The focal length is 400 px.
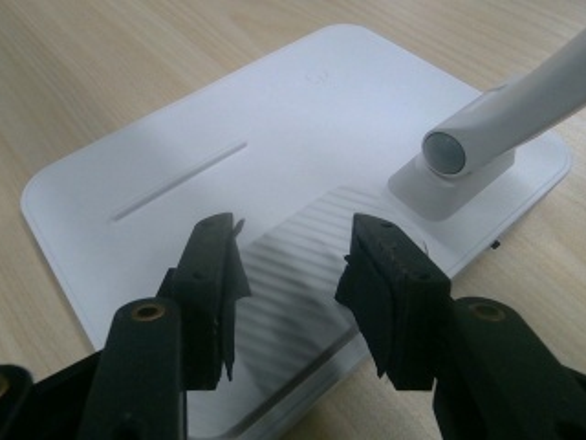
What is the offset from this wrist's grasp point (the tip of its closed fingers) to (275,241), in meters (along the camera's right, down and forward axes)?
(-0.003, -0.002, 0.007)

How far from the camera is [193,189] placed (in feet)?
0.437

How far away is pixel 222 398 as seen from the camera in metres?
0.091

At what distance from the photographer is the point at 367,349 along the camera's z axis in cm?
10.3

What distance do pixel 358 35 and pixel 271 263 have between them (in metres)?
0.127

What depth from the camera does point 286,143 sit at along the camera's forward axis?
147mm

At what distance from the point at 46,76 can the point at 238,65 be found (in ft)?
0.308

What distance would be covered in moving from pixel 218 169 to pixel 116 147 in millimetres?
41

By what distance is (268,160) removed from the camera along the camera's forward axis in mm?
142

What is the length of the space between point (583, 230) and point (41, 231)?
188 millimetres

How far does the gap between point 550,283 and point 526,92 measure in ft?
0.249

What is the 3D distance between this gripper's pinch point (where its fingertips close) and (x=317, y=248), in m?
0.010

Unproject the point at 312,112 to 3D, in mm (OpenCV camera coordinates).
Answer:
(7, -42, 157)

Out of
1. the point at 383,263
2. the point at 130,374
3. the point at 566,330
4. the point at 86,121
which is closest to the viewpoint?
the point at 130,374

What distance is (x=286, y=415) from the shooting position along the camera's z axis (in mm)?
96

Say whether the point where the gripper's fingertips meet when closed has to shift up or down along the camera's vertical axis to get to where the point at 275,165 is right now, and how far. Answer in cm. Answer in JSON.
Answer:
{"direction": "up", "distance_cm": 2.8}

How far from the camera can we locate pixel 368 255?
0.288ft

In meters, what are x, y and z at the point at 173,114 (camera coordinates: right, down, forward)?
(-0.048, -0.042, 0.155)

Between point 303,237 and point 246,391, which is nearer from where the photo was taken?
point 246,391

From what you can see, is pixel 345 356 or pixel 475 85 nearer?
pixel 345 356

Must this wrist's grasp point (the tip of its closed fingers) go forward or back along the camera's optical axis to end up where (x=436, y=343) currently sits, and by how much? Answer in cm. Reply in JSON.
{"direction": "back", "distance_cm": 3.8}

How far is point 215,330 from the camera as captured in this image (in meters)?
0.070

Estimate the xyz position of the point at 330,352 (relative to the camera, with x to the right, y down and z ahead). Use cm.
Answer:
(0.9, 3.4, 10.3)

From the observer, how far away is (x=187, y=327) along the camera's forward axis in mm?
69

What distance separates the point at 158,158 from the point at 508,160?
120 millimetres

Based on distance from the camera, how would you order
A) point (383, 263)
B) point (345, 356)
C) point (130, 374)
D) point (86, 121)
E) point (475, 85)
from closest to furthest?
point (130, 374), point (383, 263), point (345, 356), point (86, 121), point (475, 85)
